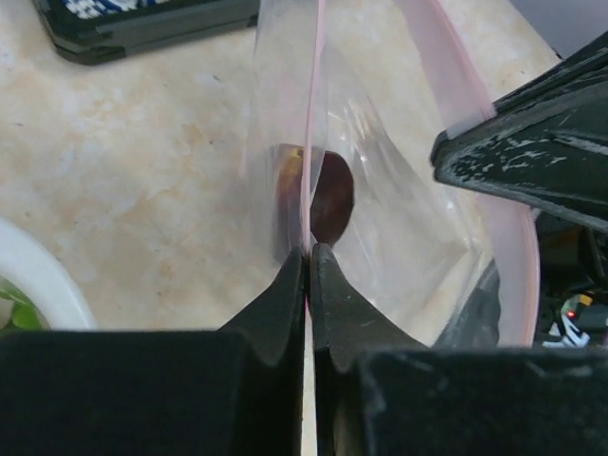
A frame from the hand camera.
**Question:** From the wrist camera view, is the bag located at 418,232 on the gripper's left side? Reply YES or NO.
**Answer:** NO.

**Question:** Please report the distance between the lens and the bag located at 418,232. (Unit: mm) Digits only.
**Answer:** 444

